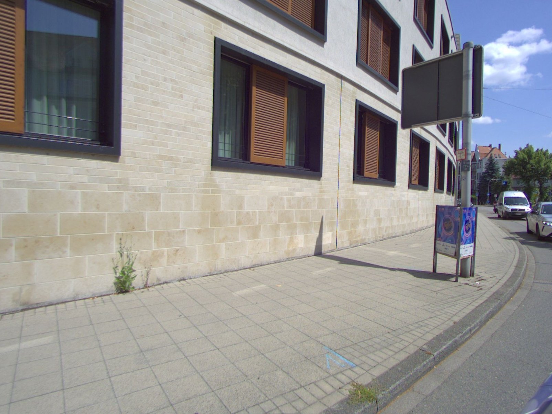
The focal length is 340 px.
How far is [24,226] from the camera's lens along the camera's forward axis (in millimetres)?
4041

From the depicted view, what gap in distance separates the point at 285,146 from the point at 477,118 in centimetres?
378

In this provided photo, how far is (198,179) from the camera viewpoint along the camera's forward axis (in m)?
5.59

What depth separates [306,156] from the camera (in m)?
8.00

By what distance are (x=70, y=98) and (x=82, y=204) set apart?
5.09 ft

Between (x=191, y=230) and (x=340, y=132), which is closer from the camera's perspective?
(x=191, y=230)

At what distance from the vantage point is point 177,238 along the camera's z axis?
5367 millimetres

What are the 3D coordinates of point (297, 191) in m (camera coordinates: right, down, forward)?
(0.48, -0.31, 7.33)

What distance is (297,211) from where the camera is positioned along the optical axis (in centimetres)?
735

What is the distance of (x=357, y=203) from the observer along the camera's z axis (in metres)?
9.21

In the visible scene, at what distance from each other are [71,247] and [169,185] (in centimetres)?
152

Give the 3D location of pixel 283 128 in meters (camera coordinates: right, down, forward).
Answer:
(0.17, -1.60, 7.18)

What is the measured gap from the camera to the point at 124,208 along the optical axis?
4.81 meters

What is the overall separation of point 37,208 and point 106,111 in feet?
5.11

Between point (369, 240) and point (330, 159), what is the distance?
3005mm

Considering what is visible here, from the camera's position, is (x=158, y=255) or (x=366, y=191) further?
(x=366, y=191)

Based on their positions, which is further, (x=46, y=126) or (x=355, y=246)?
(x=355, y=246)

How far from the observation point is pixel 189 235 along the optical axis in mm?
5514

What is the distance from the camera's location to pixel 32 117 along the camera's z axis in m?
4.50

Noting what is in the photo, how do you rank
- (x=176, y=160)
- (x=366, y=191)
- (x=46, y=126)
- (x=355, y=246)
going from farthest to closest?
1. (x=366, y=191)
2. (x=355, y=246)
3. (x=176, y=160)
4. (x=46, y=126)

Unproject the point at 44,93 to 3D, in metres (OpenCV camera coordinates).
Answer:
(-3.04, -1.44, 4.60)

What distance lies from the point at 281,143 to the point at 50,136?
4.09 m

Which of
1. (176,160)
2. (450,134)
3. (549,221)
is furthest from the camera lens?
(450,134)
